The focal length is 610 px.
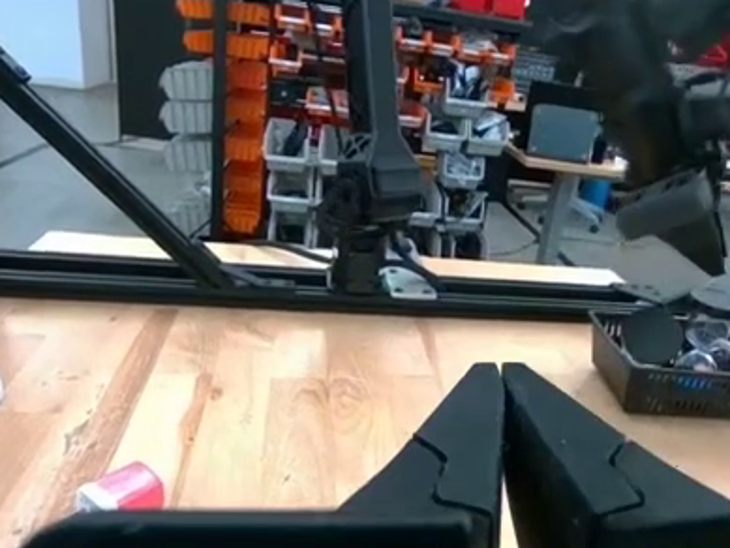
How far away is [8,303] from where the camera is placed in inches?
23.57

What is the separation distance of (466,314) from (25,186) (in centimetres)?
365.4

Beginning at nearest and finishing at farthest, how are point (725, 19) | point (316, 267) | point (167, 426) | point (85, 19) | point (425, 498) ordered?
1. point (425, 498)
2. point (725, 19)
3. point (167, 426)
4. point (316, 267)
5. point (85, 19)

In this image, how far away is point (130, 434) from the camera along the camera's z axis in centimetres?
43.4

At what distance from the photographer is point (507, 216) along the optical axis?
4.003 meters

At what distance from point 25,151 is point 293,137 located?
9.083ft

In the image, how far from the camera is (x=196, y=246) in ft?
2.007

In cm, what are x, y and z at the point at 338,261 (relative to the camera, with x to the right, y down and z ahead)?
(-2.5, -1.2, 64.1)

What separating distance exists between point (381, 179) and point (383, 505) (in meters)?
0.532

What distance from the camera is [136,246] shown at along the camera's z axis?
0.734 m

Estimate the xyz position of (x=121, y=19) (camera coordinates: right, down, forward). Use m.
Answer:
(-1.740, -1.835, 4.606)

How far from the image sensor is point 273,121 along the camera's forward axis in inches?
91.91

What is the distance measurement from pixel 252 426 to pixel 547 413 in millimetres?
400

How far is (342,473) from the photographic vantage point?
0.411m

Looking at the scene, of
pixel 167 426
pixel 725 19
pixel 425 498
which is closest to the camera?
pixel 425 498

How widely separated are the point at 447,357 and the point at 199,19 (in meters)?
2.337

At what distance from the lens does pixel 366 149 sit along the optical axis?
1.918 ft

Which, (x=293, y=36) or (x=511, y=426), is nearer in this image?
(x=511, y=426)

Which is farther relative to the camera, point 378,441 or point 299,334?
point 299,334

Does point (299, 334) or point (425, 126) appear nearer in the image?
point (299, 334)

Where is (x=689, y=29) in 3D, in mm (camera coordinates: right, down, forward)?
(201, -152, 353)

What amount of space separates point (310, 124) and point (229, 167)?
46.5cm

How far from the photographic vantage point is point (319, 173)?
2.268 meters
